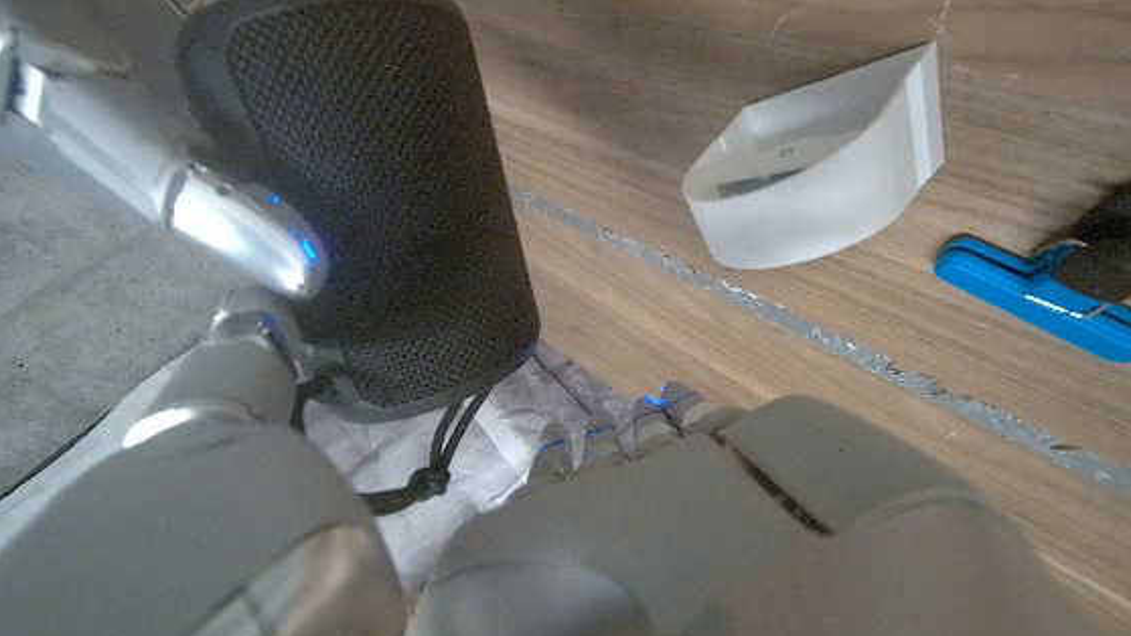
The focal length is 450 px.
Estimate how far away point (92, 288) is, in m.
0.658
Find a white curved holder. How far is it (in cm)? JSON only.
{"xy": [821, 154], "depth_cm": 16.0}
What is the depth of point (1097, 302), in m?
0.173
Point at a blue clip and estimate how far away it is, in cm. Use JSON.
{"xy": [1046, 296], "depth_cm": 18.3}
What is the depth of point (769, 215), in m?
0.164
